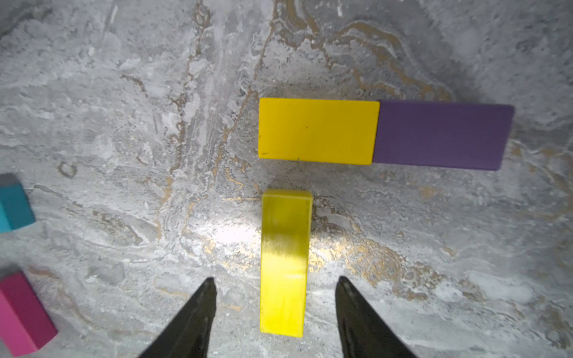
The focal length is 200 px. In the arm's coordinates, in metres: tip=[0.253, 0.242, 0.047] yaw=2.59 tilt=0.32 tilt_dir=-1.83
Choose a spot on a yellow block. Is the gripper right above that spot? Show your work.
Yellow block: pixel (285, 263)
Spot straight below the gripper: (283, 258)
Offset right in the picture ~ 0.002 m
Offset up in the picture ~ -0.003 m
Picture right, in the arm's axes = (cos(yaw), sin(yaw)) = (cos(2.59), sin(2.59)) = (-0.852, 0.524)
Picture up, in the arm's axes = (-sin(yaw), cos(yaw)) = (-0.524, -0.852)
Move = offset right * picture right + offset up * picture up = 0.002 * (-0.852, 0.524) + (-0.003) * (-0.524, -0.852) = (0.000, 0.004) m
Goal = tip + move = (0.253, 0.242) + (0.000, 0.004) = (0.253, 0.246) m
Distance to move = sqrt(0.000**2 + 0.004**2) = 0.004 m
Lined up (within 0.02 m)? 0.004 < 0.02, so yes
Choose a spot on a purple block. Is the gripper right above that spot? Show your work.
Purple block: pixel (439, 135)
Spot straight below the gripper: (283, 258)
Offset right in the picture ~ 0.077 m
Offset up in the picture ~ 0.069 m
Picture right, in the arm's axes = (cos(yaw), sin(yaw)) = (cos(2.59), sin(2.59)) = (-0.852, 0.524)
Picture up, in the arm's axes = (-sin(yaw), cos(yaw)) = (-0.524, -0.852)
Move = offset right * picture right + offset up * picture up = 0.077 * (-0.852, 0.524) + 0.069 * (-0.524, -0.852) = (-0.102, -0.018) m
Goal = tip + move = (0.253, 0.242) + (-0.102, -0.018) = (0.151, 0.224) m
Distance to move = sqrt((-0.102)**2 + (-0.018)**2) = 0.104 m
Lined up (within 0.02 m)? 0.104 >= 0.02, so no
